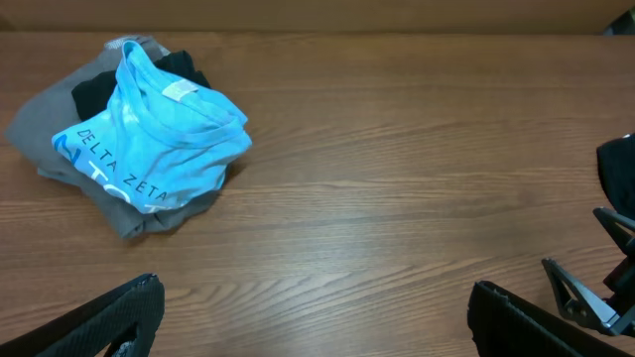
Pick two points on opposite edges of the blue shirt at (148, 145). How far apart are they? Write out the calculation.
Actual span ≈ 18.4 cm
Edge pixels: (112, 194), (195, 84)
Span in the image = sqrt((195 - 112)^2 + (194 - 84)^2) = 138 px
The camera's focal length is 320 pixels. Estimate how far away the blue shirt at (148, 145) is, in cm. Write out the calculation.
Distance = focal length * actual span / span in the image = 320 * 18.4 / 138 = 42.7 cm
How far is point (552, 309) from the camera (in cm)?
54.3
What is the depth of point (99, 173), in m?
0.40
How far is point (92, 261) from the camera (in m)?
0.49
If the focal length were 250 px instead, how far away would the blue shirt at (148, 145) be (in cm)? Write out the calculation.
Distance = focal length * actual span / span in the image = 250 * 18.4 / 138 = 33.3 cm
